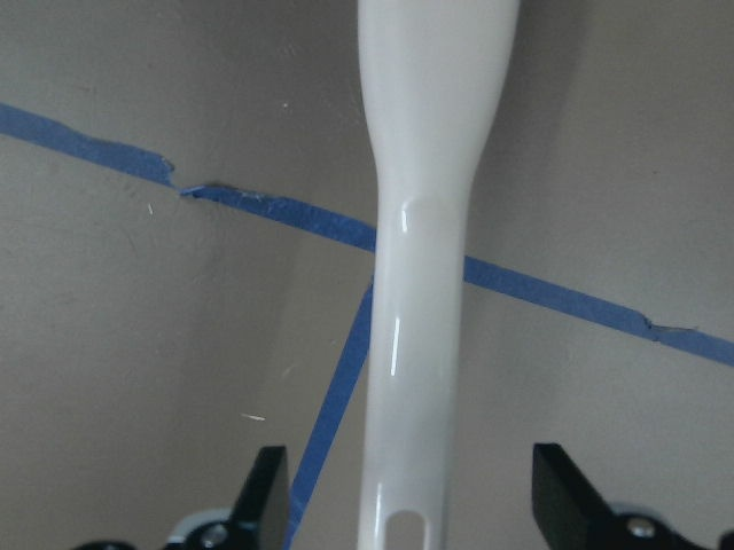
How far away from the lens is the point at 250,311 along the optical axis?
20.5 centimetres

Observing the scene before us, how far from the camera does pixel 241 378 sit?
21.6 centimetres

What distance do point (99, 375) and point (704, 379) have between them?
0.250 metres

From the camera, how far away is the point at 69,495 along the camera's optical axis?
235 mm

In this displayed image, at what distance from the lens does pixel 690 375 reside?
22.0 cm

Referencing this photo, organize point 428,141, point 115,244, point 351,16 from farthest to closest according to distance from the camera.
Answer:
1. point 115,244
2. point 351,16
3. point 428,141

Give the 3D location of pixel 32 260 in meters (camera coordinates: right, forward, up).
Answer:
(-0.126, 0.195, 0.004)

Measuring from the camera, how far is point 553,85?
177 millimetres

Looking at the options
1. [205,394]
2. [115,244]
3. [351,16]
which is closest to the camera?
[351,16]

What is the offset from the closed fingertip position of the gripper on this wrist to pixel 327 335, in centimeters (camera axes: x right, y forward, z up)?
(-2.9, 5.0, 3.5)

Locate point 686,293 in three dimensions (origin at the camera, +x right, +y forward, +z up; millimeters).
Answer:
(122, 207, -9)

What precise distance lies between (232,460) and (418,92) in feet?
0.585

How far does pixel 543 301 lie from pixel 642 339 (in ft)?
0.152

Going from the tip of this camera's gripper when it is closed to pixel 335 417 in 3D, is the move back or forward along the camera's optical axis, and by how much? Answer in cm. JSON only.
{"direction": "forward", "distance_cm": 6.4}

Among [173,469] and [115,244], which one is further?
[173,469]

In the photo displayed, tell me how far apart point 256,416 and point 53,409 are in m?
0.084

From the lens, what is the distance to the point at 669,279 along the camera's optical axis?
204mm

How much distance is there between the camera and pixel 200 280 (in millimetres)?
200

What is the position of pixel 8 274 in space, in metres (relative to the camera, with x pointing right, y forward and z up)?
(-0.136, 0.197, -0.001)

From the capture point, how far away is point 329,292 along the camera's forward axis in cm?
20.3

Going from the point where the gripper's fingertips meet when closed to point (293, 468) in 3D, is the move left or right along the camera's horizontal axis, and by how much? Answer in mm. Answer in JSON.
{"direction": "left", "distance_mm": 46}

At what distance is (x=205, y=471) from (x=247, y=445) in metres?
0.024

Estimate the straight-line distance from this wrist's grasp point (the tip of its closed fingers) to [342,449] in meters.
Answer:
0.076

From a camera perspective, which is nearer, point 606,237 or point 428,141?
point 428,141

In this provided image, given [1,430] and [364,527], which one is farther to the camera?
[1,430]

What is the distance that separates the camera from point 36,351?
209 millimetres

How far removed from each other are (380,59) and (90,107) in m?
0.110
